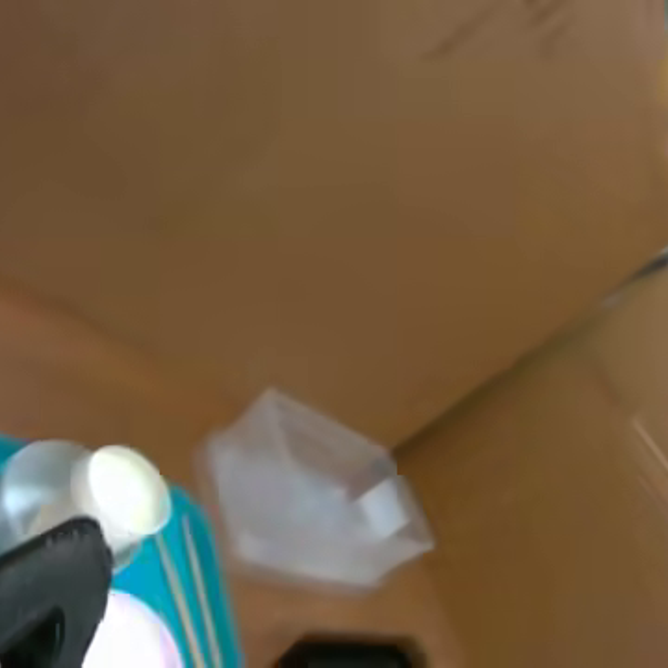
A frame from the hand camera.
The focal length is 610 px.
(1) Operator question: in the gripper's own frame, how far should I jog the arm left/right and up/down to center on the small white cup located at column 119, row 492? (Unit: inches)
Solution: left: 8.3in, down: 9.2in
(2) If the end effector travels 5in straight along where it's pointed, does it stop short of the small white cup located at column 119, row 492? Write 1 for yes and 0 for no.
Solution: 1
